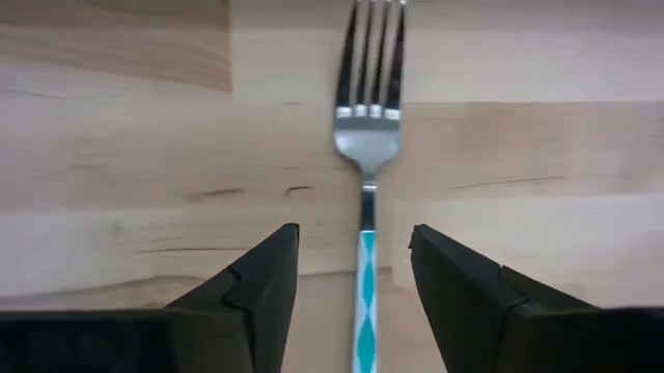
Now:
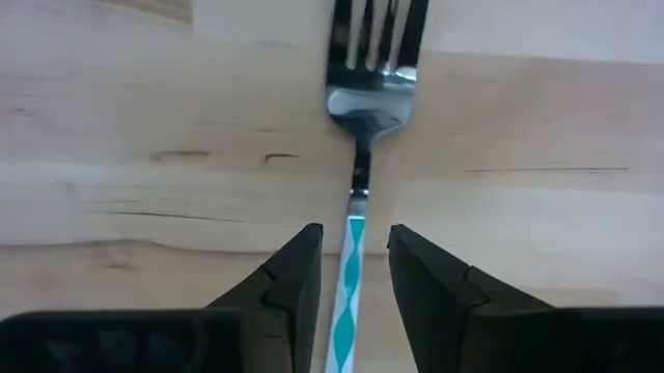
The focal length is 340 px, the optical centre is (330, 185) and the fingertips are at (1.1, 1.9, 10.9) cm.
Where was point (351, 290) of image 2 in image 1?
[369, 299]
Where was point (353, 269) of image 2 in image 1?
[368, 282]
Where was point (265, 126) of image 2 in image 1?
[286, 165]
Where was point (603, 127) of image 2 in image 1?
[543, 148]
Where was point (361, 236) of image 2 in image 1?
[373, 249]
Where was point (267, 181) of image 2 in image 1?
[290, 211]
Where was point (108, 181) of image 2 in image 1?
[153, 222]
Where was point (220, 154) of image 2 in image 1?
[250, 191]
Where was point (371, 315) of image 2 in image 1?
[390, 325]
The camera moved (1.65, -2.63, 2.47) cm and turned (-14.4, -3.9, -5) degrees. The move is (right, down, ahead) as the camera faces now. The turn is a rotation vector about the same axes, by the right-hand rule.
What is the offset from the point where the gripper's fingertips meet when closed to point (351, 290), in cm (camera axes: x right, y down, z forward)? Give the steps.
In image 1: (369, 299)
Lens distortion: small
Without the rotation = (369, 299) rotated by (14.4, 3.9, 5) degrees = (384, 214)
Parallax in y = 214 − 290 = -76 px
Pixels from centre = 214 − 185 = 29 px
Depth = (focal length × move down − pixels from centre × move ahead) ÷ parallax = (340 × (-2.63) − 29 × 2.47) ÷ (-76) = (-894.2 − 71.63) ÷ (-76) = -965.83 ÷ (-76) = 12.7 cm
Right of the camera = (x − centre x) × depth ÷ focal length = (351 − 330) × 12.7 ÷ 340 = 0.8 cm
Down from the camera = (y − centre y) × depth ÷ focal length = (290 − 185) × 12.7 ÷ 340 = 3.9 cm
From the fingertips = (right, down, depth) − fingertips = (0.8, 3.9, 12.7) − (1.1, 1.9, 10.9) = (-0.3, 2.0, 1.8) cm
Is that point where the fingertips would close? no
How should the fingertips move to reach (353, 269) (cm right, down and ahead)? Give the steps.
In image 1: (368, 282)
Lens distortion: small
Without the rotation = (368, 282) rotated by (14.4, 3.9, 5) degrees = (385, 198)
Parallax in y = 198 − 269 = -71 px
Pixels from centre = 198 − 185 = 13 px
Depth = (focal length × move down − pixels from centre × move ahead) ÷ parallax = (340 × (-2.63) − 13 × 2.47) ÷ (-71) = (-894.2 − 32.11) ÷ (-71) = -926.31 ÷ (-71) = 13.0 cm
Right of the camera = (x − centre x) × depth ÷ focal length = (353 − 330) × 13.0 ÷ 340 = 0.9 cm
Down from the camera = (y − centre y) × depth ÷ focal length = (269 − 185) × 13.0 ÷ 340 = 3.2 cm
From the fingertips = (right, down, depth) − fingertips = (0.9, 3.2, 13.0) − (1.1, 1.9, 10.9) = (-0.2, 1.3, 2.1) cm
Is that point where the fingertips would close? no
